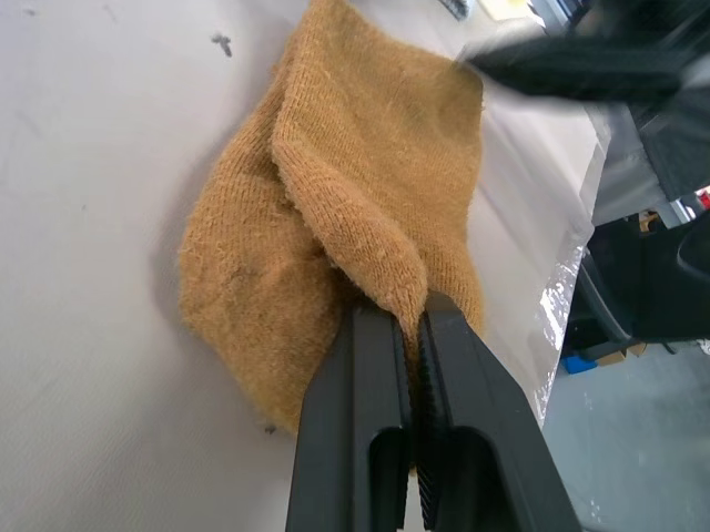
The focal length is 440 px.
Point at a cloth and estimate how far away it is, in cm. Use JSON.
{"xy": [338, 191], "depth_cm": 9.6}
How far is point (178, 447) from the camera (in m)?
0.083
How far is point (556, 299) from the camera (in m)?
0.223
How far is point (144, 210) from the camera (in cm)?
9.7
